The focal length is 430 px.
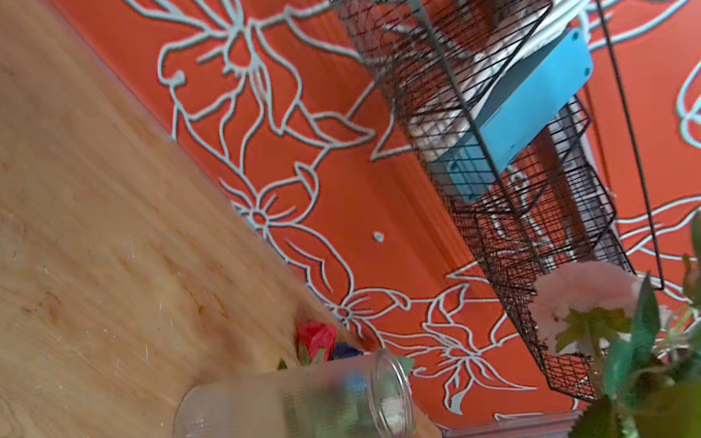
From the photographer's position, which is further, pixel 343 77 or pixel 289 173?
pixel 289 173

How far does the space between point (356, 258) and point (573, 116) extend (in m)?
0.327

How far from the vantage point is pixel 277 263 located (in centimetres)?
61.7

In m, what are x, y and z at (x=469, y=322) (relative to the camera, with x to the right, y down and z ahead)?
(0.192, 0.162, 0.753)

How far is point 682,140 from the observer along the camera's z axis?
1.710 feet

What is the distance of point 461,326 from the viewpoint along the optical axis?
2.495ft

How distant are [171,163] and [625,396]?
0.455 m

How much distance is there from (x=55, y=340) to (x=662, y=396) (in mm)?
366

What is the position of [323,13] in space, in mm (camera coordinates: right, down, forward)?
(-30, -197, 441)

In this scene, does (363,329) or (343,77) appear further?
(363,329)

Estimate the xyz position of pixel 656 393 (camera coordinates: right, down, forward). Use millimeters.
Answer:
(119, 65, 188)

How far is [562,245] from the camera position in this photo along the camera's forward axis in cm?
61.7

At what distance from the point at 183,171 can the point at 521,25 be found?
374 millimetres

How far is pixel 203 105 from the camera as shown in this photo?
0.502 metres

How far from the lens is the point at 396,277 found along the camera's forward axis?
2.259 feet

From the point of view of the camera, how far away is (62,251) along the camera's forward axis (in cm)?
33.2

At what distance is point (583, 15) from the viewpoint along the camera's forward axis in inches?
15.72

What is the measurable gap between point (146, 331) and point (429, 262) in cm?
42.2

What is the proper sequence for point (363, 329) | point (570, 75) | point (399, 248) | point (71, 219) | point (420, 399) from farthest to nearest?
point (420, 399), point (363, 329), point (399, 248), point (570, 75), point (71, 219)

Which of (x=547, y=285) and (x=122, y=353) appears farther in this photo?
(x=122, y=353)

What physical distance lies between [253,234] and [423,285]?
0.282m

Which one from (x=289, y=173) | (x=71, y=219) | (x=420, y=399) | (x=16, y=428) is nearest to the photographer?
(x=16, y=428)

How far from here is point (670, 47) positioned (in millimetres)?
458
